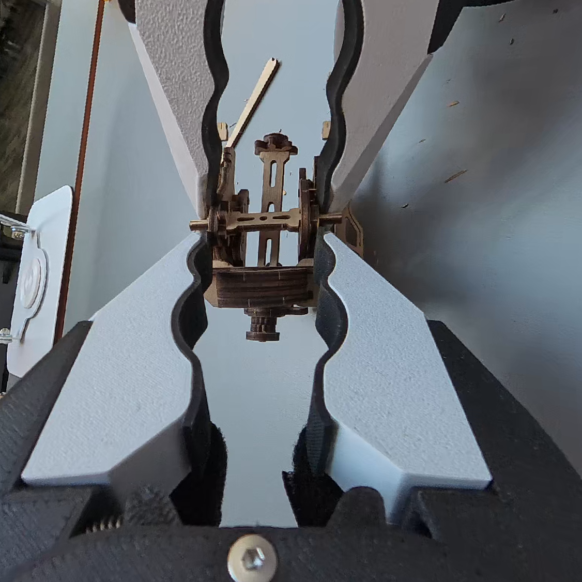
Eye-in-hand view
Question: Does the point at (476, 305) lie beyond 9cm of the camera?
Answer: yes

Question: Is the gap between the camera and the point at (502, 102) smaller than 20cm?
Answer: yes

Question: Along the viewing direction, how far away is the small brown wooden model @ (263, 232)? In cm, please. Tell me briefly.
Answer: It's 15.3cm away.

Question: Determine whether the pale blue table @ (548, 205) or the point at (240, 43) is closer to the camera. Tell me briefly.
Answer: The pale blue table @ (548, 205) is closer to the camera.

